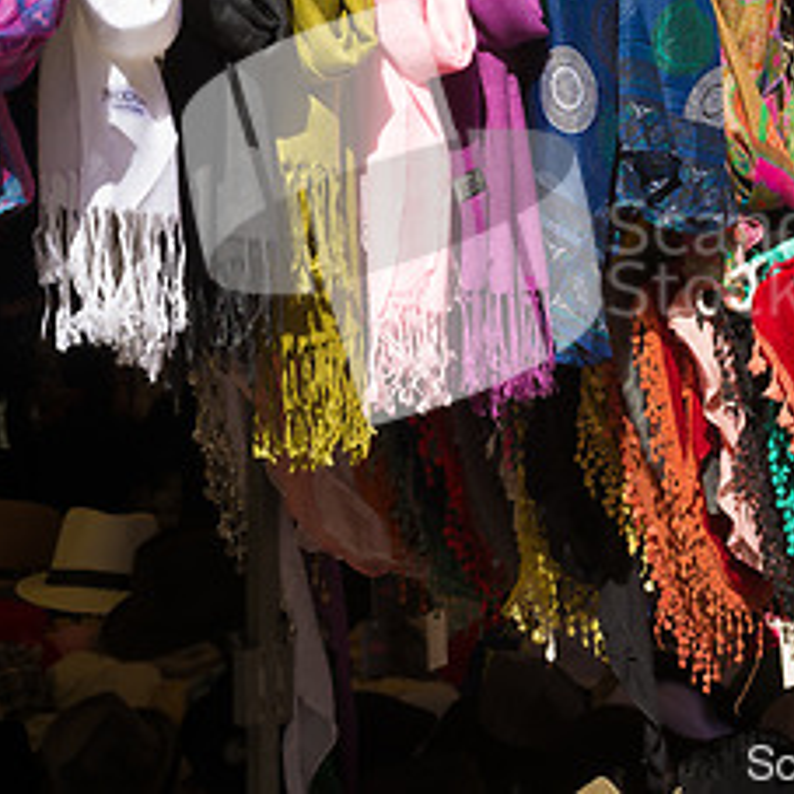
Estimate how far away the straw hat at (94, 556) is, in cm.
313.3
